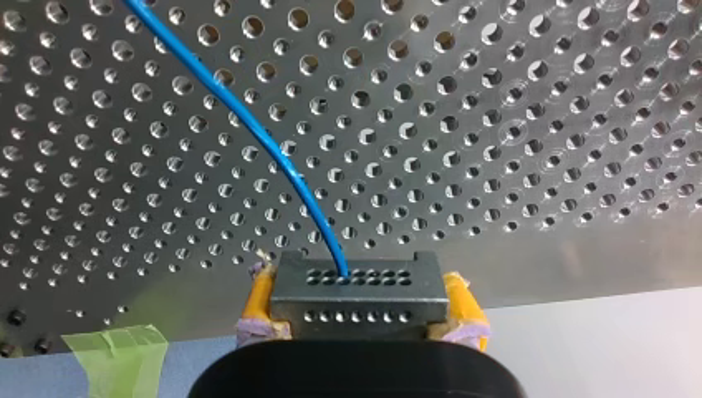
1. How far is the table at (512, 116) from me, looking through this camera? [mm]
238 mm
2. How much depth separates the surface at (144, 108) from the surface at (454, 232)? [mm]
45 mm
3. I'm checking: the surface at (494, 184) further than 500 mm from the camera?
nope
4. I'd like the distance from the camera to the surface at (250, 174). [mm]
261 mm
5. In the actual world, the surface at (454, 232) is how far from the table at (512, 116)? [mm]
75 mm
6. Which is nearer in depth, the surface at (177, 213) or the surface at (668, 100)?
the surface at (668, 100)
